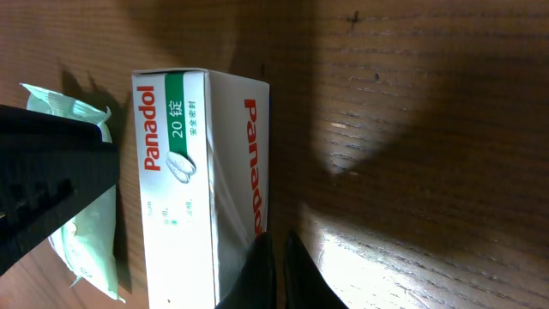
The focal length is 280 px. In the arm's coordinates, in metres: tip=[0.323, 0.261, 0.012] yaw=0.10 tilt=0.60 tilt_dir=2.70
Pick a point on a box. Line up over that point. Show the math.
Box: pixel (201, 107)
Going straight down, the gripper lands at: (271, 255)
Error right in the image ≈ -0.003 m
Error up in the image ≈ 0.049 m
Image right, in the arm's axes = (cos(yaw), sin(yaw)) = (cos(0.10), sin(0.10)) = (0.995, 0.100)
Image up, in the arm's axes = (-sin(yaw), cos(yaw)) = (-0.100, 0.995)
Move = error right × image right + error up × image up = -0.003 × (0.995, 0.100) + 0.049 × (-0.100, 0.995) = (-0.008, 0.048) m
Target = tip + move = (0.323, 0.261) + (-0.008, 0.048) = (0.315, 0.309) m
Distance to move = √((-0.008)² + 0.048²) = 0.049 m
Lined up before the move (within 0.02 m)? 0.049 ≥ 0.02, so no
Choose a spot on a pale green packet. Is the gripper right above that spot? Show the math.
Pale green packet: pixel (82, 239)
Going straight down, the gripper lands at: (271, 255)
Error right in the image ≈ -0.127 m
Error up in the image ≈ -0.025 m (measured parallel to the ground, though from here the point appears above the landing spot)
Image right, in the arm's axes = (cos(yaw), sin(yaw)) = (cos(0.10), sin(0.10)) = (0.995, 0.100)
Image up, in the arm's axes = (-sin(yaw), cos(yaw)) = (-0.100, 0.995)
Move = error right × image right + error up × image up = -0.127 × (0.995, 0.100) + (-0.025) × (-0.100, 0.995) = (-0.124, -0.038) m
Target = tip + move = (0.323, 0.261) + (-0.124, -0.038) = (0.199, 0.223) m
Distance to move = √((-0.124)² + (-0.038)²) = 0.130 m
Lined up (within 0.02 m)? 0.130 ≥ 0.02, so no
